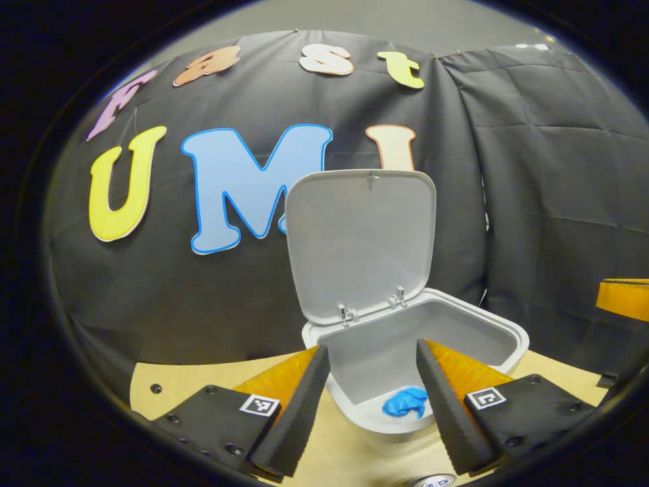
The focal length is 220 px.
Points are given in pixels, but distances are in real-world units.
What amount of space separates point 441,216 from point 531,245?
38.5cm

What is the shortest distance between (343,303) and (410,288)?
122 millimetres

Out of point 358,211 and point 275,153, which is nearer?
point 358,211

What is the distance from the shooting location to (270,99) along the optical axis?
0.497m

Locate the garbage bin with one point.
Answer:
[474,324]

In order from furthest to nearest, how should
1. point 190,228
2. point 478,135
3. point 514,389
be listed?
point 478,135 > point 190,228 > point 514,389

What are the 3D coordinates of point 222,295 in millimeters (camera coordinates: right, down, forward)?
(-274, 149, 509)

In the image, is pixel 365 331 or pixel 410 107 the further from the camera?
pixel 410 107

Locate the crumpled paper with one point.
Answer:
(406, 401)

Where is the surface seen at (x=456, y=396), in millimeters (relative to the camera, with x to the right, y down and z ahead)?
(52, 75, 57)

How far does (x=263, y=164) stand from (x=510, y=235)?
86.2 centimetres

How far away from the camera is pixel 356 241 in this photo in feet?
0.888

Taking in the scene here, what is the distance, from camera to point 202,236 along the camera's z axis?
1.550 ft

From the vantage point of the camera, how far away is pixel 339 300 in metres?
0.278

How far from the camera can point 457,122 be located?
631 mm

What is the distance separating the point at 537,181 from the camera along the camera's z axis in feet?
1.626

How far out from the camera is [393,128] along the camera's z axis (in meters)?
0.628

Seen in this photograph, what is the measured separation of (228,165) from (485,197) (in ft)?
2.995

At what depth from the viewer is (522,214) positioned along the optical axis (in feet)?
1.706

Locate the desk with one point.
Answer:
(190, 379)
